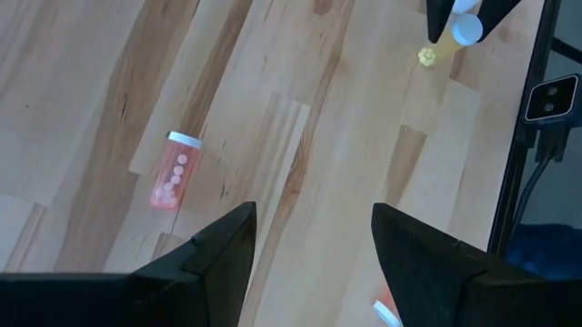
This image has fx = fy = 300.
[request] A sideways reach starts at the white cap at (467, 26) and ends at the pink vial. Which image direction is that, right or left?
[reply] Left.
[request] Viewing this photo on a small screen that starts at the top and scrolls down, which of the white cap at (467, 26) or the pink vial comes into view last?
[reply] The pink vial.
[request] Which way would you flick the white cap at (467, 26), left or right from the camera's view, to widen its gap to the pink vial?
[reply] Right.
